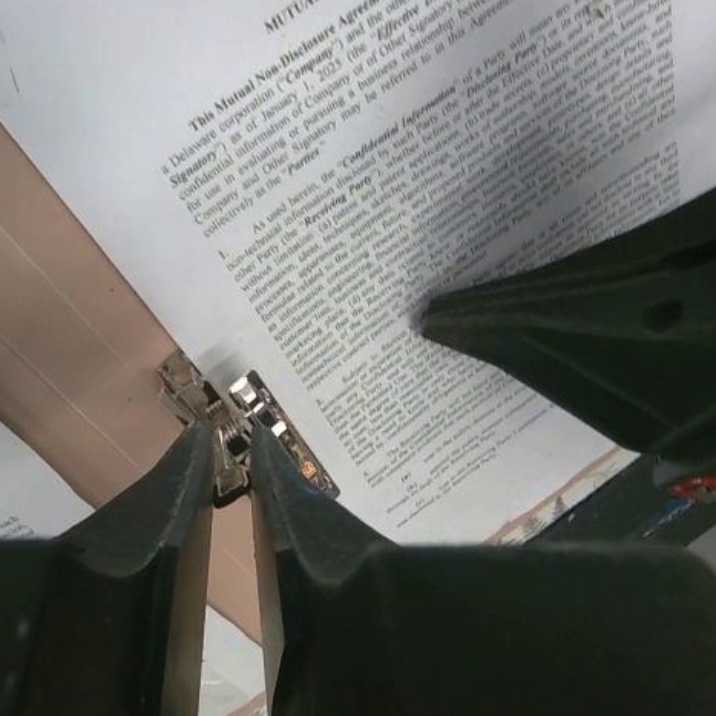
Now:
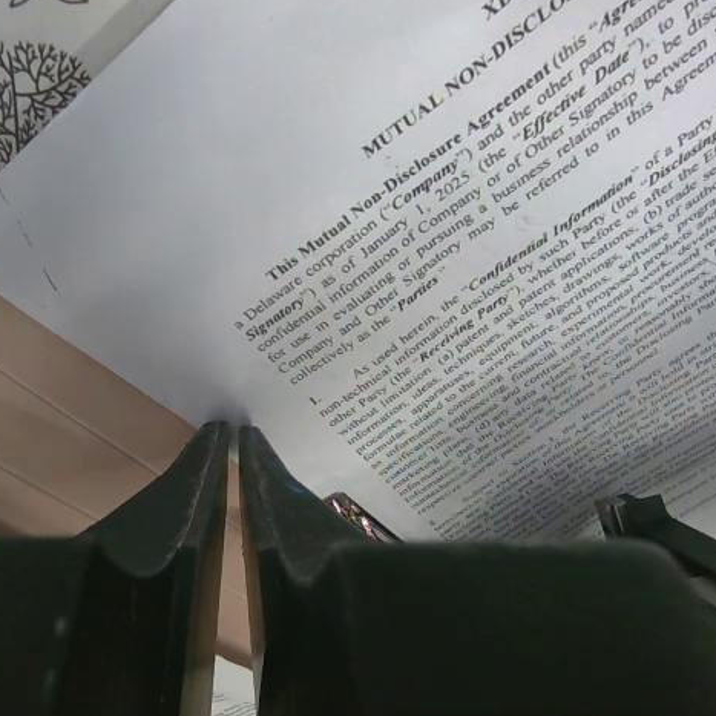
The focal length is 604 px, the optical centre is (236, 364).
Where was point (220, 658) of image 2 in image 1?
hidden
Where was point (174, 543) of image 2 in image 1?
on the gripper
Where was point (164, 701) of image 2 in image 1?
on the gripper
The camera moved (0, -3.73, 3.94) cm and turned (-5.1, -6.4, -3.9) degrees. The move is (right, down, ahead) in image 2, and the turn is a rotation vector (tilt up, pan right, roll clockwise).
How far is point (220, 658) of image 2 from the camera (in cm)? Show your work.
Same point in image 1: hidden, so can't triangulate
Estimated depth: about 21.5 cm
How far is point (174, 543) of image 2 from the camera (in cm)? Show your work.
Same point in image 1: it moves with the camera, so can't triangulate
Estimated depth: about 7.7 cm
